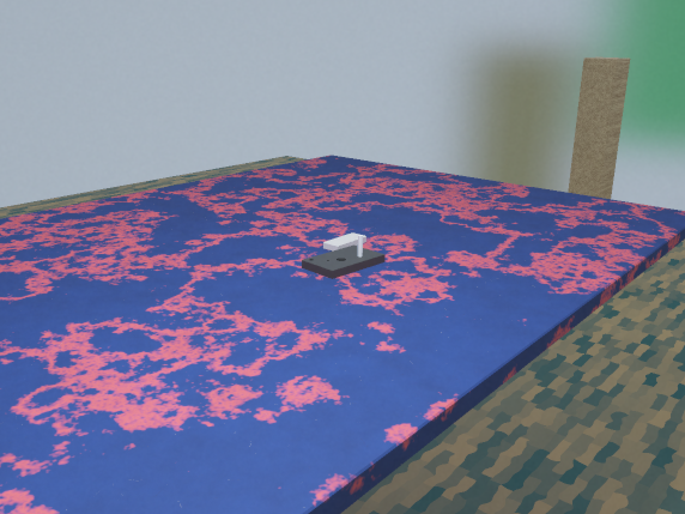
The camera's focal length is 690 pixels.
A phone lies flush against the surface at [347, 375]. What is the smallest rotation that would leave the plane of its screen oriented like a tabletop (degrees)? 0
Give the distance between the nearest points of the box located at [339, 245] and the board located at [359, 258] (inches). 0.7
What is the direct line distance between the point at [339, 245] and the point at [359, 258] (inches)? 3.4
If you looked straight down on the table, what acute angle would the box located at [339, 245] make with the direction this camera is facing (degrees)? 40
